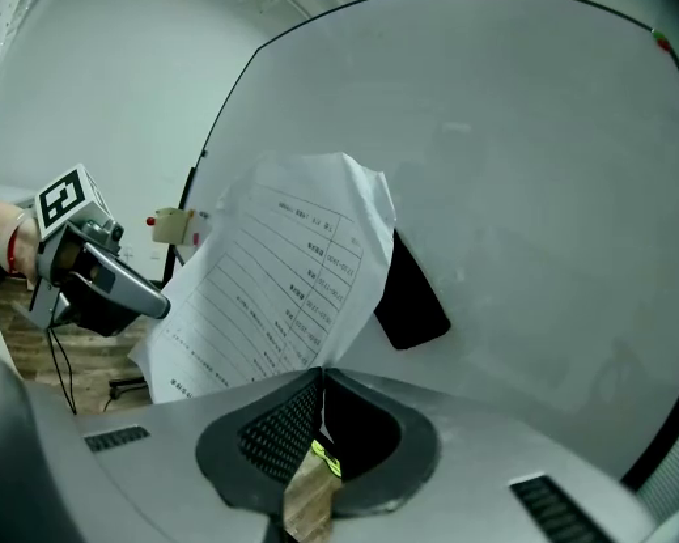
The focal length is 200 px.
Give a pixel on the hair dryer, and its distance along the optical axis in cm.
I can't see the hair dryer here.
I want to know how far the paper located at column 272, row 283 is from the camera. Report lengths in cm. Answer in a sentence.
I'd say 14.3cm.
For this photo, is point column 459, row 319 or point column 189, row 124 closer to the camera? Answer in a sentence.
Point column 459, row 319 is closer.
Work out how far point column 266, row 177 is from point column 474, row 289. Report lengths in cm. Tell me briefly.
Approximately 20.3cm.
